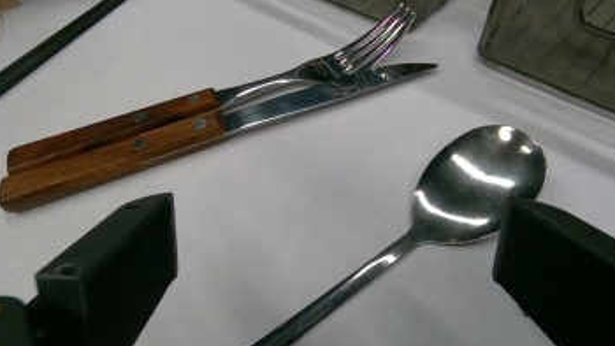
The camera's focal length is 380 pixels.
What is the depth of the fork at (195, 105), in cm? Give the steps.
Physical size ≈ 19.5 cm
Edges: (14, 173), (408, 27)
Size in pixels = √((408 − 14)² + (173 − 27)²) = 420 px
Distance = focal length × physical size / size in pixels = 380 × 19.5 / 420 = 17.6 cm
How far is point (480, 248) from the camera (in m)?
0.131
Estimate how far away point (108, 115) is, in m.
0.194
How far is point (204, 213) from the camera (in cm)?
15.2
